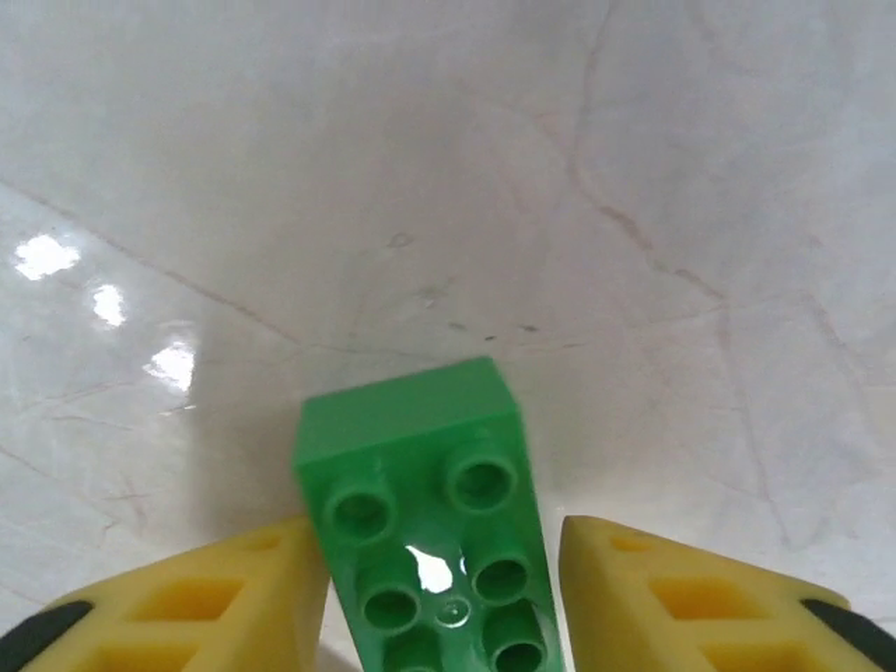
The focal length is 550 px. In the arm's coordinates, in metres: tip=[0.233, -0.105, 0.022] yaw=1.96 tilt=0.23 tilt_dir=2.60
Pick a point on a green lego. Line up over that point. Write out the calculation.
Green lego: pixel (412, 462)
Spot straight below the gripper: (444, 545)
Offset right in the image ~ -0.006 m
Offset up in the image ~ 0.022 m
Image right, in the arm's axes = (cos(yaw), sin(yaw)) = (cos(1.96), sin(1.96)) = (-0.379, 0.925)
Image up, in the arm's axes = (-sin(yaw), cos(yaw)) = (-0.925, -0.379)
Move = offset right * image right + offset up * image up = -0.006 * (-0.379, 0.925) + 0.022 * (-0.925, -0.379) = (-0.018, -0.014) m
Goal = tip + move = (0.233, -0.105) + (-0.018, -0.014) = (0.215, -0.119) m
Distance to move = sqrt((-0.018)**2 + (-0.014)**2) = 0.023 m
Lined up before the move (within 0.02 m)? 0.023 >= 0.02, so no
